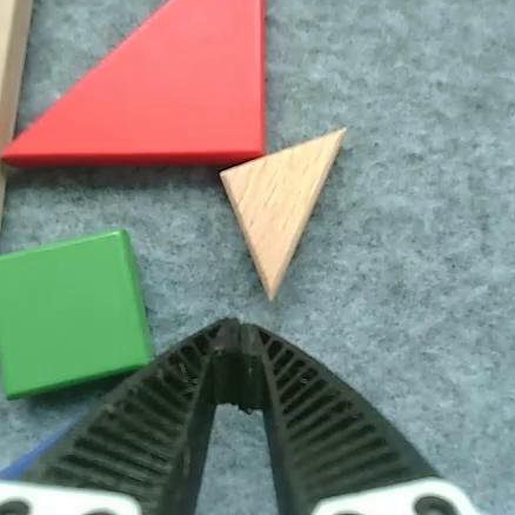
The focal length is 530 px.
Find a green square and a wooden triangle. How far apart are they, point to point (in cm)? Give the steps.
Green square: pixel (65, 309), depth ~ 12.8 cm
Wooden triangle: pixel (281, 198), depth ~ 13.1 cm
Offset in the image plane ~ 5.9 cm
Depth offset = 13.1 - 12.8 = 0.3 cm
Straight-line distance = sqrt(offset in the image plane**2 + depth offset**2) = sqrt(5.9**2 + 0.3**2) = 5.9 cm
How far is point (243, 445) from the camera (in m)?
0.13
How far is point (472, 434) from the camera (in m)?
0.13
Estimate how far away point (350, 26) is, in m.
0.15
